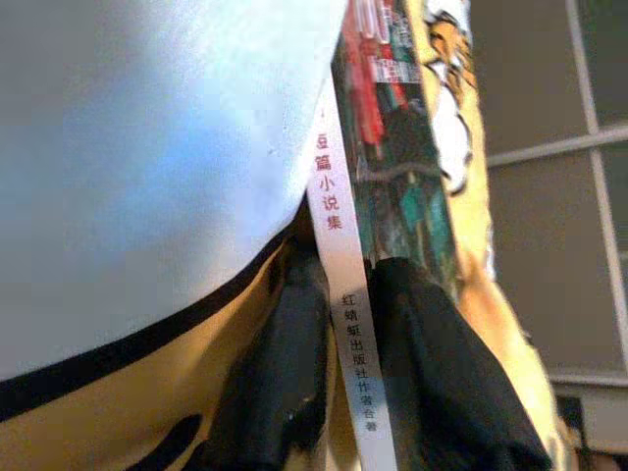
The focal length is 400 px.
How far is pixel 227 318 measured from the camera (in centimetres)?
8.3

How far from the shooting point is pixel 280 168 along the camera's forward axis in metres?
0.083

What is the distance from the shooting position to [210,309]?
0.080 meters

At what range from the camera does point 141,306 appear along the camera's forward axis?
2.87 inches

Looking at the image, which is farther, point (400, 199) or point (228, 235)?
point (400, 199)

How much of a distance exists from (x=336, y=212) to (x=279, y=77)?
30 millimetres

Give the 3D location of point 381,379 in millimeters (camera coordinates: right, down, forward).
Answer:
(15, 33, 91)

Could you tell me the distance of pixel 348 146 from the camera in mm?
93

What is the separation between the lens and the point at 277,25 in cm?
7.4

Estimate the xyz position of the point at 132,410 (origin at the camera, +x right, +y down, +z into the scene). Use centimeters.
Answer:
(-3.5, 3.3, 7.4)

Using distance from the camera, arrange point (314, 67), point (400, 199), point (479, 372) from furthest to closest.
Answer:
point (400, 199)
point (314, 67)
point (479, 372)

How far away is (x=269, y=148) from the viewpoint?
0.080 meters

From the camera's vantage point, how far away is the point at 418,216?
14.7 centimetres

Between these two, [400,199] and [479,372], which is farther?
[400,199]

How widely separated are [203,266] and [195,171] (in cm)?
1.8

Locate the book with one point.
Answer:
(346, 286)

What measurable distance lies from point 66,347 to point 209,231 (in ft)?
0.101
